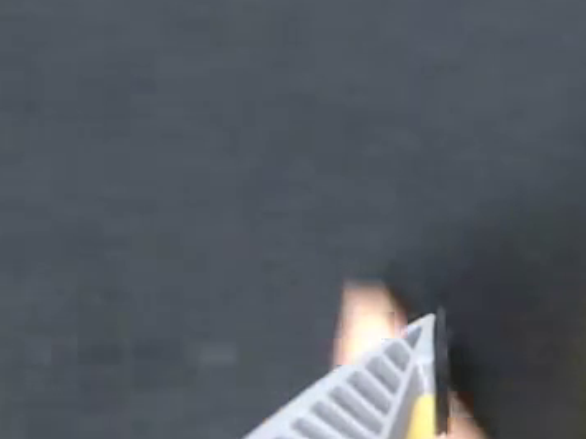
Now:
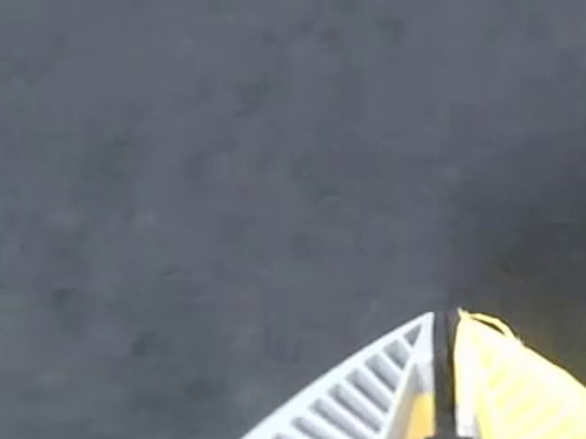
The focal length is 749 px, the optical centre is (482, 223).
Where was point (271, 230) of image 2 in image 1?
[241, 179]
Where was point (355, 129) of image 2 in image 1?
[346, 76]
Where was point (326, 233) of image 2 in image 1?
[302, 189]
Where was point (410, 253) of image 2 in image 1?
[394, 219]
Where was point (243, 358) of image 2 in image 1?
[197, 321]
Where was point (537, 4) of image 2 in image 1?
out of view
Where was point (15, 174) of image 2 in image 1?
out of view
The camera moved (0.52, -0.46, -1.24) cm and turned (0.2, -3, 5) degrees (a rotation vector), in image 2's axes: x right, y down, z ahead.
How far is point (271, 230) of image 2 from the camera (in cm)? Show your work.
Same point in image 1: (241, 179)
Lens distortion: small
With the camera's turn undone = (241, 179) rotated by (-0.2, 3, -5) degrees = (281, 201)
Disparity in y = 201 - 230 = -29 px
Pixels from centre = 201 - 223 = -22 px
Depth = (focal length × move down - pixels from centre × move ahead) / disparity = (749 × (-0.46) - (-22) × (-1.24)) / (-29) = (-344.54 - 27.28) / (-29) = -371.82 / (-29) = 12.8 cm
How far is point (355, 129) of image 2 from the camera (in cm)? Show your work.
Same point in image 1: (346, 76)
Lens distortion: small
With the camera's turn undone = (346, 76) rotated by (-0.2, 3, -5) degrees = (374, 91)
Disparity in y = 91 - 129 = -38 px
Pixels from centre = 91 - 223 = -132 px
Depth = (focal length × move down - pixels from centre × move ahead) / disparity = (749 × (-0.46) - (-132) × (-1.24)) / (-38) = (-344.54 - 163.68) / (-38) = -508.22 / (-38) = 13.4 cm
